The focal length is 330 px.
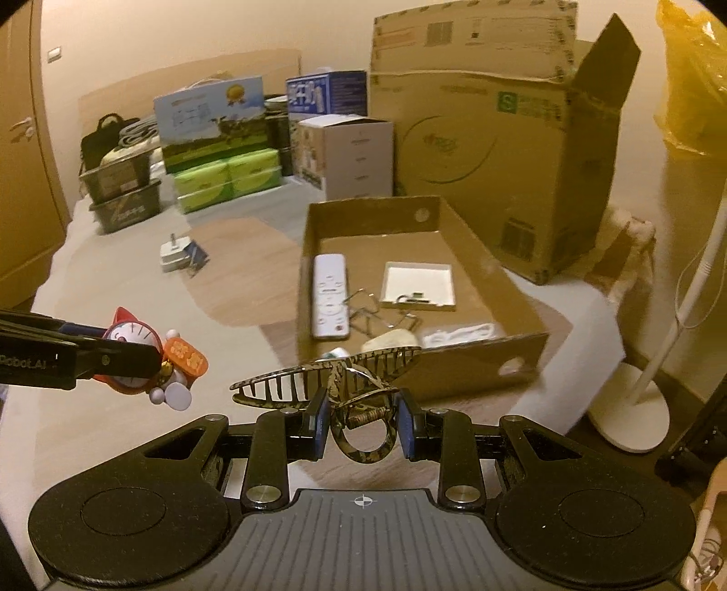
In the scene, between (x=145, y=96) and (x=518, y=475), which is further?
(x=145, y=96)

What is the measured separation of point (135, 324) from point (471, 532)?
191 mm

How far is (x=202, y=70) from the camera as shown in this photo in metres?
1.331

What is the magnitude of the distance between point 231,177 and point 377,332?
1.920 ft

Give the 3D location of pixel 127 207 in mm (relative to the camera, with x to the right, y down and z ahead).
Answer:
(-571, -261, 655)

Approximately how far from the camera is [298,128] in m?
0.558

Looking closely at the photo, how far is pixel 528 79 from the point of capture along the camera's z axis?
30.0 cm

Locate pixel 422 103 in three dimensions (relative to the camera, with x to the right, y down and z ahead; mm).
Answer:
(96, -332, 456)

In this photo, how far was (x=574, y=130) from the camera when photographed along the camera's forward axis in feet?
1.009

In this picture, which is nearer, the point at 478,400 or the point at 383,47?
the point at 478,400

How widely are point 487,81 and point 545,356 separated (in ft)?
1.157

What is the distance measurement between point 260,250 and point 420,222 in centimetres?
26.3

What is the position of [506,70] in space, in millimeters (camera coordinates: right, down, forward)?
(183, -307, 317)

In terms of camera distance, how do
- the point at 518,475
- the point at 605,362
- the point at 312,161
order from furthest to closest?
the point at 312,161
the point at 605,362
the point at 518,475

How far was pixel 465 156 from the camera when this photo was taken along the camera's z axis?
17.30 inches

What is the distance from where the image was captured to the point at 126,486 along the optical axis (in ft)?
0.162

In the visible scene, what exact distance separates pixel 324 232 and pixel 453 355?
34.4 centimetres

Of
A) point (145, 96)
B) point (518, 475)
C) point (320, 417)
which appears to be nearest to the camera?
point (518, 475)

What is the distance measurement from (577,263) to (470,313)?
261 mm

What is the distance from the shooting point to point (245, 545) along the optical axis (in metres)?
0.043

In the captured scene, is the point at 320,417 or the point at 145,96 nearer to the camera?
the point at 320,417

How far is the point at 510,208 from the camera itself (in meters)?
0.419

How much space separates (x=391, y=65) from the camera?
474 mm
